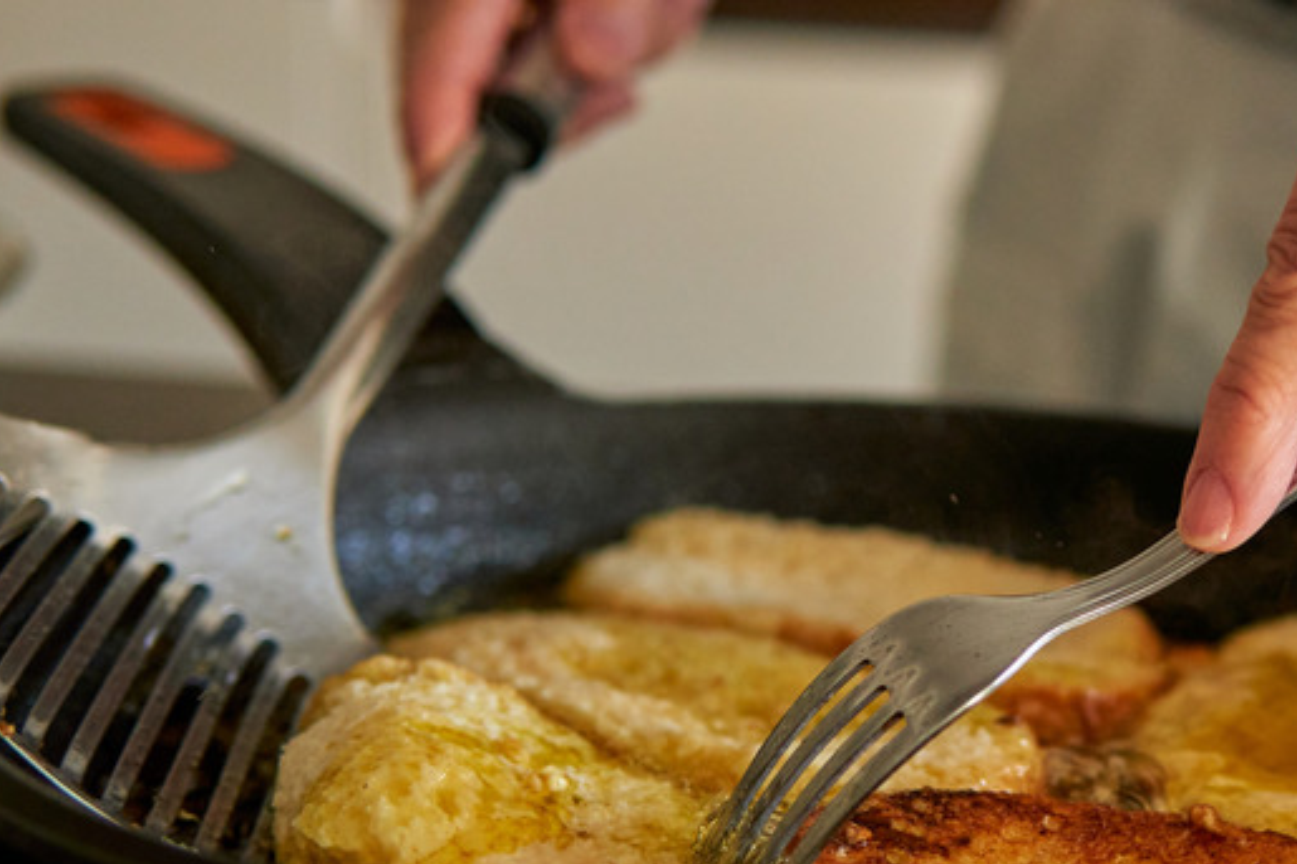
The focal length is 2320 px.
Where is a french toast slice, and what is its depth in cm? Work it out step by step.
Position in the image: (693, 696)
Opposite edges: (391, 641), (1041, 772)
Size in pixels = √((1041 - 391)² + (772 - 641)²) = 663 px
Actual size ≈ 11.8 cm
Depth = focal length × actual size / size in pixels = 2320 × 11.8 / 663 = 41.3 cm
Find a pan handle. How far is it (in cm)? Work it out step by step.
Position in the image: (230, 220)
Opposite edges: (18, 89), (527, 376)
Size in pixels = √((527 - 18)² + (376 - 89)²) = 584 px
Actual size ≈ 12.1 cm
Depth = focal length × actual size / size in pixels = 2320 × 12.1 / 584 = 48.1 cm
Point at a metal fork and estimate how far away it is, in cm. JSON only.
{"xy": [985, 656], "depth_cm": 33.1}
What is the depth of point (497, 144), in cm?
48.3
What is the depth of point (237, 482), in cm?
41.5
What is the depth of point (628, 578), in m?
0.462
